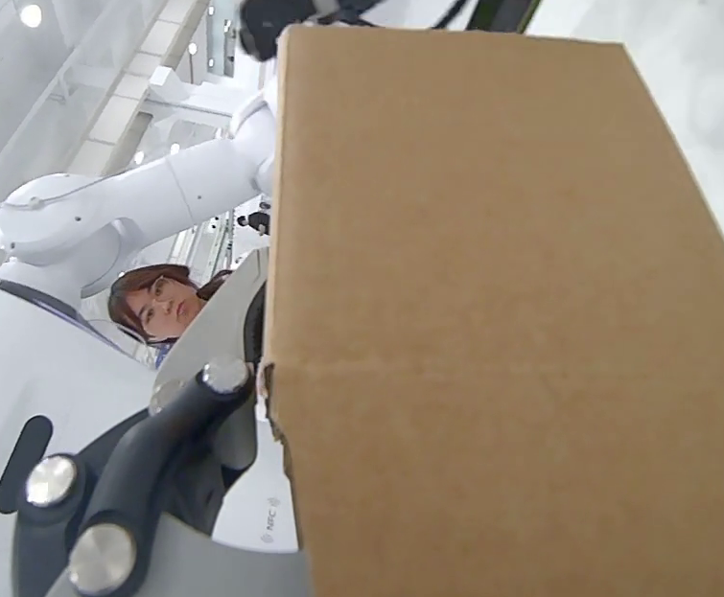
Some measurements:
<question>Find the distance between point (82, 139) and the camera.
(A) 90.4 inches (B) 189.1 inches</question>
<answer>B</answer>
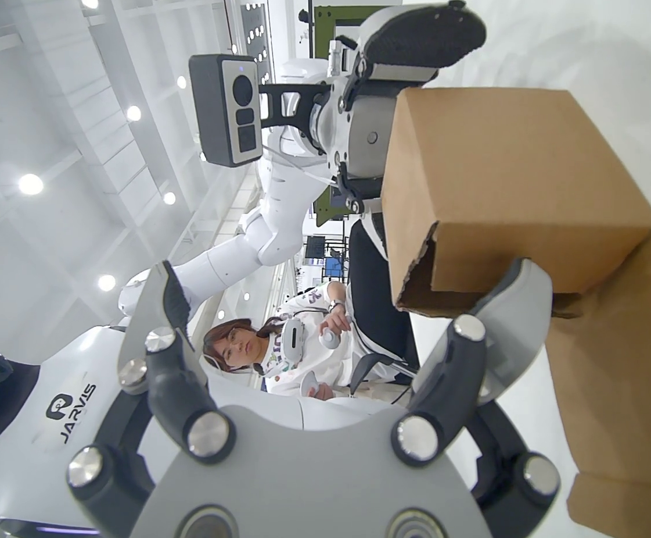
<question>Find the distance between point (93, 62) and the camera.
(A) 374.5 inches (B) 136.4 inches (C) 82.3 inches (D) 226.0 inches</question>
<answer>B</answer>
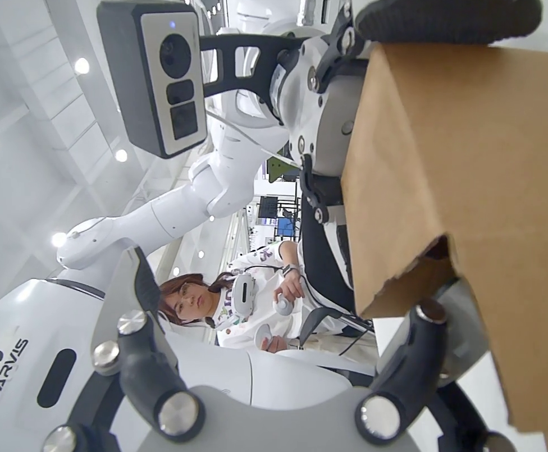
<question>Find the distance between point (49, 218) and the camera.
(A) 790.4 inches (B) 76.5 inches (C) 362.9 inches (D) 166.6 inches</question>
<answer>D</answer>
